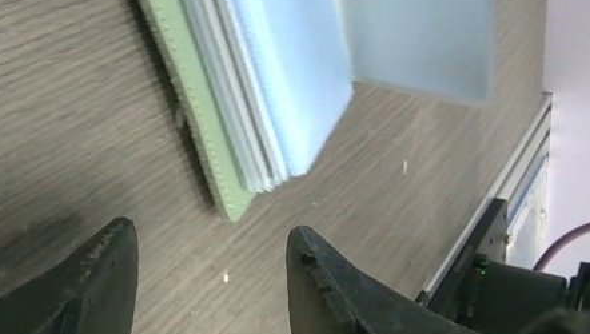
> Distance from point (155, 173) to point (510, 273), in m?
Approx. 0.336 meters.
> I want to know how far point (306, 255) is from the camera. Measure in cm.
Approx. 11.6 centimeters.
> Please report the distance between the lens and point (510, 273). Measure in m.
Approx. 0.430 meters.
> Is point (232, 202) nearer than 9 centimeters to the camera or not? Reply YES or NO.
NO.
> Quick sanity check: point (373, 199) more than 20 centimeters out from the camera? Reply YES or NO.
YES.
